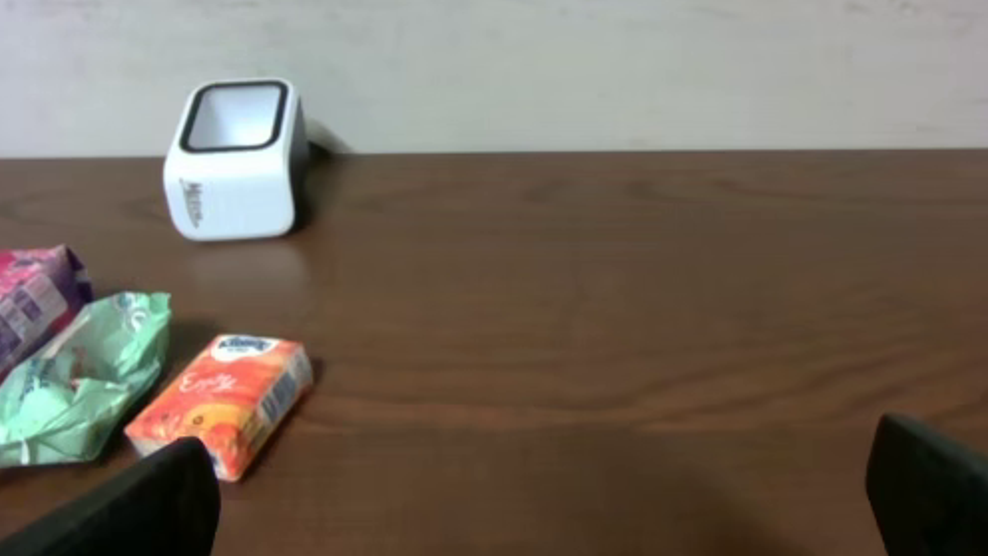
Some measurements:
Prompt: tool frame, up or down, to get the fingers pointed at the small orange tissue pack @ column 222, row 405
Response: To aim directly at the small orange tissue pack @ column 222, row 405, the end effector must shift, in its own frame, down.

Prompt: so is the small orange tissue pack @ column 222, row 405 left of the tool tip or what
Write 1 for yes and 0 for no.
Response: 1

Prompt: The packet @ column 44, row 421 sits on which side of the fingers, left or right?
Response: To line up with the packet @ column 44, row 421, the gripper must shift left.

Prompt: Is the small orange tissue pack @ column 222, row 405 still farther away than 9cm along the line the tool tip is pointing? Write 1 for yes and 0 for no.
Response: 1

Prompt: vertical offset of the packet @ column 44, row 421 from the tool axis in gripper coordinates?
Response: The up/down offset of the packet @ column 44, row 421 from the tool axis, in the gripper's frame, is 11.3cm down.

